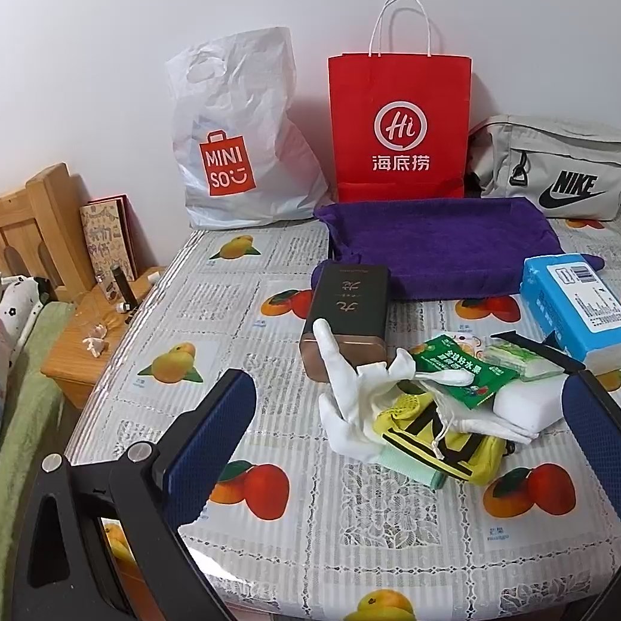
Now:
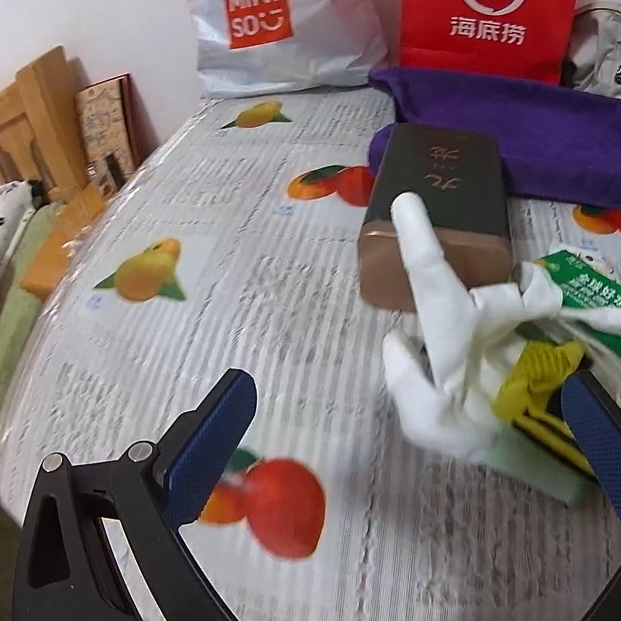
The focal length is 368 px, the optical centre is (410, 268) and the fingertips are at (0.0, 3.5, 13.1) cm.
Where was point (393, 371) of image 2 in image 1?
[322, 413]
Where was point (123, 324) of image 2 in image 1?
[162, 396]
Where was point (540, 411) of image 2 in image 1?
[401, 429]
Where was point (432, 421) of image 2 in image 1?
[343, 438]
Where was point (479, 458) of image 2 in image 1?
[375, 461]
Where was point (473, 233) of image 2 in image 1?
[361, 336]
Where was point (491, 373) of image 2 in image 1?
[378, 411]
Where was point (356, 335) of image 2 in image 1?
[305, 397]
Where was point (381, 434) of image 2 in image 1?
[320, 449]
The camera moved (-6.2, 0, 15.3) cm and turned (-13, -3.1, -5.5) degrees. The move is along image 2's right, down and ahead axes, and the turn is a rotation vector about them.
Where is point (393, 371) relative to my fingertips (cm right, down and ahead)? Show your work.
Match in image 1: (322, 413)
Lens distortion: too large to triangulate
Depth by eye: about 17.6 cm
Right of the camera: about -0.8 cm
Down from the camera: about 5.1 cm
Offset = (right, down, depth) - fingertips = (-0.8, 5.1, 17.6) - (0.0, 3.5, 13.1) = (-0.8, 1.6, 4.5) cm
Would the fingertips close on that exact spot? no
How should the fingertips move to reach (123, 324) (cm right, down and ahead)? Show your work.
Match in image 1: (162, 396)
Lens distortion: too large to triangulate
Depth by eye: about 19.2 cm
Right of the camera: about -19.6 cm
Down from the camera: about 3.8 cm
Offset = (right, down, depth) - fingertips = (-19.6, 3.8, 19.2) - (0.0, 3.5, 13.1) = (-19.6, 0.3, 6.1) cm
Would the fingertips close on that exact spot? no
